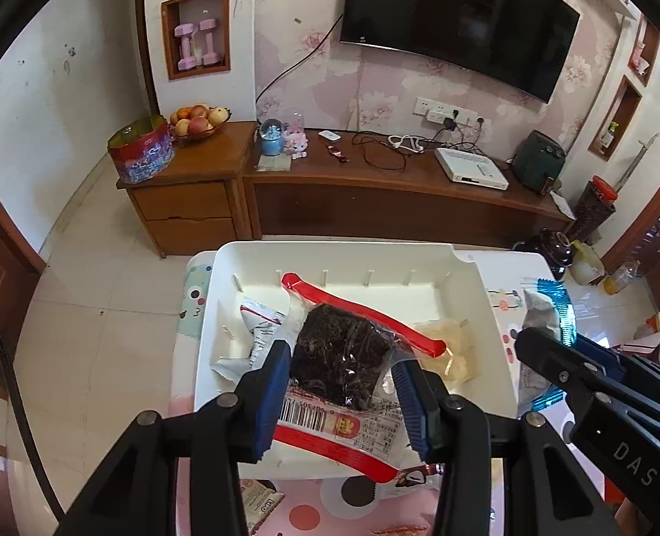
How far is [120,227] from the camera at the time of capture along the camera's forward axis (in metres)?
1.285

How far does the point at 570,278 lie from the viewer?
1344 millimetres

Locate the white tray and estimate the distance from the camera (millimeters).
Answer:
[475,284], 315 millimeters

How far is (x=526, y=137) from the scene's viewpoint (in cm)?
117.8

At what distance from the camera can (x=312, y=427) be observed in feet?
0.341

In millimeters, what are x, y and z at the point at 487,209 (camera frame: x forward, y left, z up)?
(1139, -735, 282)

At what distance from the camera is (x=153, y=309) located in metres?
1.029

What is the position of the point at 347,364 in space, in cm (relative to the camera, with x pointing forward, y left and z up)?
(10.8, -0.7, -3.9)

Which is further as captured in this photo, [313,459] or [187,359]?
[187,359]

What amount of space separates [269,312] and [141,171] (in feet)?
2.722

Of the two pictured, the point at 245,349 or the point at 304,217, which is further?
the point at 304,217

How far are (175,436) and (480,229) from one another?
1.469 meters

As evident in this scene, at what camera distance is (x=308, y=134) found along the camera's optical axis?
1.206 meters

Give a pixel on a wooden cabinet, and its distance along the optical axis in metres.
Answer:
(384, 197), 1.110 metres

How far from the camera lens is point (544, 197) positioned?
1178 millimetres

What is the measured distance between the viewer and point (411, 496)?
229 mm

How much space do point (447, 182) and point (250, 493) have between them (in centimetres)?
121.2

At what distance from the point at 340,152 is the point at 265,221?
450 mm

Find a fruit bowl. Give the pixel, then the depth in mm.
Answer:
(198, 122), 852 mm

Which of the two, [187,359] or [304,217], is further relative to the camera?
[304,217]

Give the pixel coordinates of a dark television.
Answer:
[462, 25]
